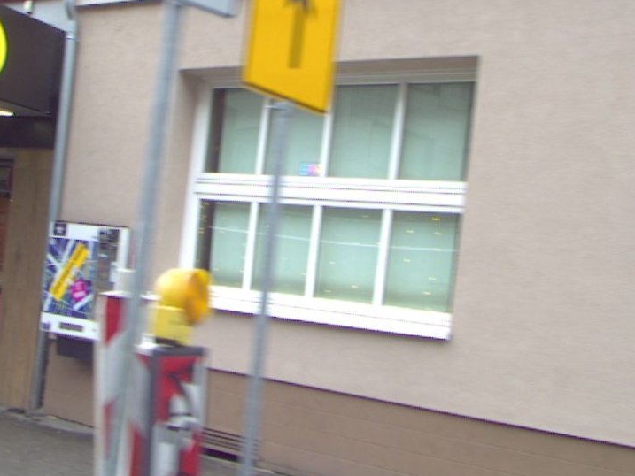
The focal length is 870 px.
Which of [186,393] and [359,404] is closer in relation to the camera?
[186,393]

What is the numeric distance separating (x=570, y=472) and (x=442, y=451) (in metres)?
0.92

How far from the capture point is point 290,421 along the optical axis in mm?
7130

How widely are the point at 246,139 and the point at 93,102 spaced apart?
5.21ft

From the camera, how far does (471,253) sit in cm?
652

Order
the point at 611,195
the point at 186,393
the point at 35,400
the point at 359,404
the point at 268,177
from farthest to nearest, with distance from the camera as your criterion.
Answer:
the point at 35,400
the point at 268,177
the point at 359,404
the point at 611,195
the point at 186,393

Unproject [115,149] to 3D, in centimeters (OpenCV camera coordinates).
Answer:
(-192, -81, 826)

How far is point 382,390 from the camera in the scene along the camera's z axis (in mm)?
6743

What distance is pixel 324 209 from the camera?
759 centimetres

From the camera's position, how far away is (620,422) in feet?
19.5

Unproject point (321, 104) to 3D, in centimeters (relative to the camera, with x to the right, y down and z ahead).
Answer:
(1, -53, 373)

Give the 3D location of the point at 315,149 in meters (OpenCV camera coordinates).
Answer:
(-0.03, -0.74, 7.78)

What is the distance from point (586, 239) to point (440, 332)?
1286mm

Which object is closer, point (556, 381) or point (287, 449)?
point (556, 381)

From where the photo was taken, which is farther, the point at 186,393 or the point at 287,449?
the point at 287,449

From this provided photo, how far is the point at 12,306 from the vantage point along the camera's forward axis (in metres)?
8.83

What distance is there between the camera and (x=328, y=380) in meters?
6.97

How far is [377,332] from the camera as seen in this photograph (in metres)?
6.82

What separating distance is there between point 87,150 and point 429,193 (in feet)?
11.2

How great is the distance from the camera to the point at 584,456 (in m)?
6.05

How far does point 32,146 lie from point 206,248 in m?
2.11

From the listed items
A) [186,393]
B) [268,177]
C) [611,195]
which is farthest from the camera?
[268,177]

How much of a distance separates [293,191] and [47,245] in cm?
254
